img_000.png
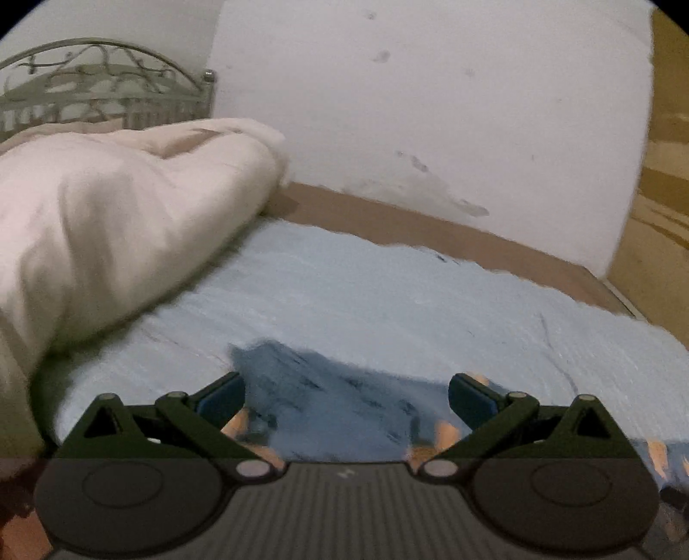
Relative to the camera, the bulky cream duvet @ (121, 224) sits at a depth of 27.4cm.
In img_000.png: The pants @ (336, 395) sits 26.5cm from the camera.
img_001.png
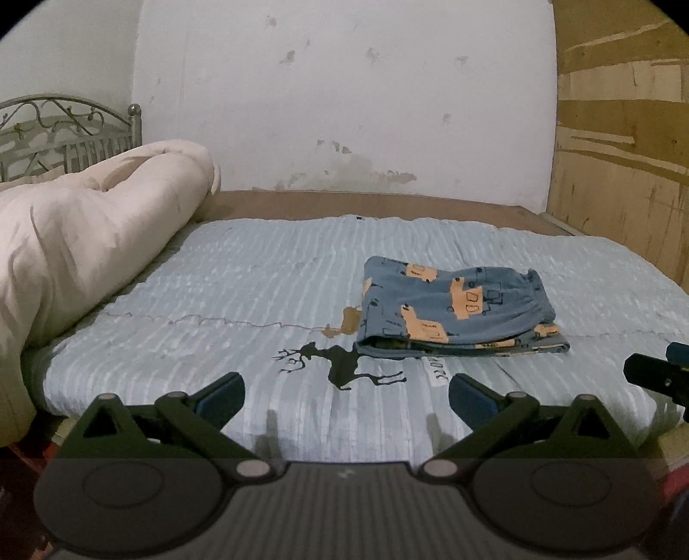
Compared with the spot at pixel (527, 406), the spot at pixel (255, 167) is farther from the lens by 139.7cm.
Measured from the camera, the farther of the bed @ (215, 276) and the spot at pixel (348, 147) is the spot at pixel (348, 147).
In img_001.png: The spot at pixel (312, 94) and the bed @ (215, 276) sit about 126.3cm from each other.
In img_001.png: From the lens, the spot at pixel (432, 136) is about 135.8cm away.
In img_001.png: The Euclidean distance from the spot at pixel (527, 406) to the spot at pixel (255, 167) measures 165.6cm.
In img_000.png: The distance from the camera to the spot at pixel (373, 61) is 117.7cm.
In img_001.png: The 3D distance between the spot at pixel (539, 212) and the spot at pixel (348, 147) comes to 106.1cm.
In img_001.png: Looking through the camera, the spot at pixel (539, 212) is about 146.3cm away.
